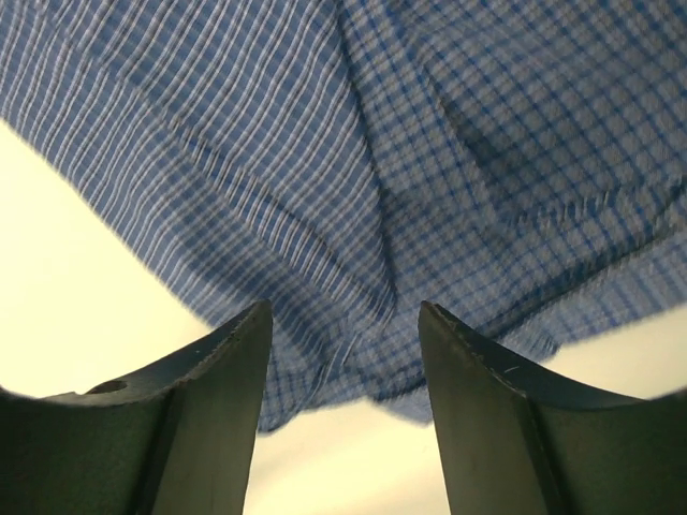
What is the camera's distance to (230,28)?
7.33 inches

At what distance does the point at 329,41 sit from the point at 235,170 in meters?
0.079

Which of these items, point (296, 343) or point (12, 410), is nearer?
point (12, 410)

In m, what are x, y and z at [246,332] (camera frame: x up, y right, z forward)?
(-0.020, -0.027, 0.109)

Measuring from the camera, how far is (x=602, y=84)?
0.163 m

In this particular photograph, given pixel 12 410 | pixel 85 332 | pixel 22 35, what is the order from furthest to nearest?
pixel 85 332 → pixel 22 35 → pixel 12 410

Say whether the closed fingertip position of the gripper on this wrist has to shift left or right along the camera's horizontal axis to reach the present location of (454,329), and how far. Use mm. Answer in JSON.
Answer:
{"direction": "right", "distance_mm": 29}

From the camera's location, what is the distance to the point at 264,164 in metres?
0.210

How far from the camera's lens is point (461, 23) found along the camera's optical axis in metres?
0.165

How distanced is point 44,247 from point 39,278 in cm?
2.9

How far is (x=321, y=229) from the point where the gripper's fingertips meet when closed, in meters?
0.074

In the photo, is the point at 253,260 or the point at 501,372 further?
the point at 253,260

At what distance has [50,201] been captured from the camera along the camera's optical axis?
267 mm

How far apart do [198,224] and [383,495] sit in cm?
23.7

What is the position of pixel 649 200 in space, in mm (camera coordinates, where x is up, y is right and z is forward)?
(24, 130, 173)

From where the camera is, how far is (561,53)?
0.161 meters

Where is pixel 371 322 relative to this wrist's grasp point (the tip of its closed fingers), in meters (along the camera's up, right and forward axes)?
(-0.020, 0.015, 0.080)

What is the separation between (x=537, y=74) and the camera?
0.166 meters

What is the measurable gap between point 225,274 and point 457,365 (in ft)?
0.524

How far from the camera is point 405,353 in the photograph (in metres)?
0.232

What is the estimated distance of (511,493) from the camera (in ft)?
0.223

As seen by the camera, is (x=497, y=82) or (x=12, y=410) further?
(x=497, y=82)

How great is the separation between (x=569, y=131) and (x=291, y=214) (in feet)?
0.443

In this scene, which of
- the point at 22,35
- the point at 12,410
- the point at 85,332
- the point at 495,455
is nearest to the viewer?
the point at 12,410

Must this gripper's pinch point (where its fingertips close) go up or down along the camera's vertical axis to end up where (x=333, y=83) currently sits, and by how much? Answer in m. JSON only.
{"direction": "up", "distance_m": 0.095}

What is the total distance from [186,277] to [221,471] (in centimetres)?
15.6

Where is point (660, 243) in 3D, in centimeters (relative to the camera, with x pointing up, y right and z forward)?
(0.5, 13.5, 17.3)
